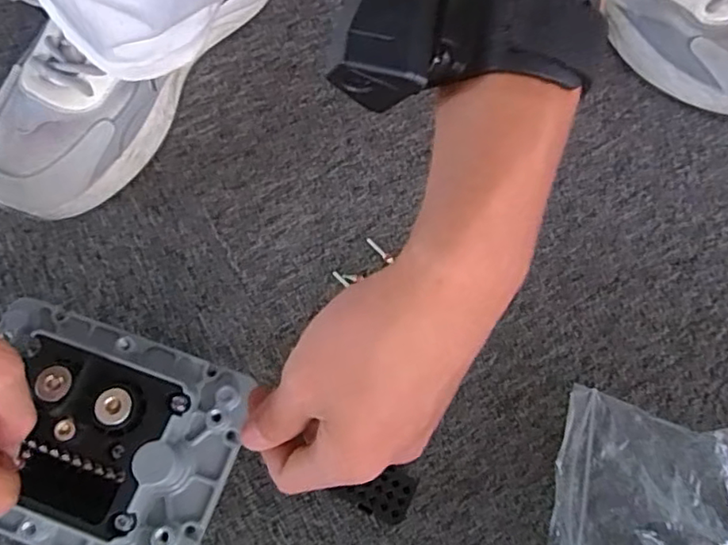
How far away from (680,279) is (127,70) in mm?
360

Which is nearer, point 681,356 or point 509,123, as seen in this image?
point 509,123

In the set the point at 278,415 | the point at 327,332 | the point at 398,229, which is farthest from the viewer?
the point at 398,229

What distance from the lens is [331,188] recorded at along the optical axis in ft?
1.364

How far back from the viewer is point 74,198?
15.55 inches

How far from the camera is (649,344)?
370 mm

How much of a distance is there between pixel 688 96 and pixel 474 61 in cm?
29.0

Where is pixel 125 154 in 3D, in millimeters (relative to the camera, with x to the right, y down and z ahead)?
(-159, -80, 405)

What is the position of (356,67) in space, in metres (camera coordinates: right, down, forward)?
(-0.002, -0.069, 0.200)

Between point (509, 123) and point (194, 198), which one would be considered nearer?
point (509, 123)

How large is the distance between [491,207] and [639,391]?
228 millimetres

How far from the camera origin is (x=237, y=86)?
0.449 meters

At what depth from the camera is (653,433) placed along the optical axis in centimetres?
33.9

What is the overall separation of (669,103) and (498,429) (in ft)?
0.891

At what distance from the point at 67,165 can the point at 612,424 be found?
1.199ft

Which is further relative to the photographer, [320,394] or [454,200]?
[320,394]

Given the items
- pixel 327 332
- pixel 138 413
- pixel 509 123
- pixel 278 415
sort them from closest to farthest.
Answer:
1. pixel 509 123
2. pixel 327 332
3. pixel 278 415
4. pixel 138 413

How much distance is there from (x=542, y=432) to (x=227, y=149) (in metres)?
0.286

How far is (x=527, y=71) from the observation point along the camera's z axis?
0.651 feet

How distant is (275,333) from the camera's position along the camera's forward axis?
1.246ft

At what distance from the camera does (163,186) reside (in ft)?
1.379

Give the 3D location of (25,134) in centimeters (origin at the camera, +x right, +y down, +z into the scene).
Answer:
(-20.9, -8.6, 37.6)

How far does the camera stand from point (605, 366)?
366 millimetres
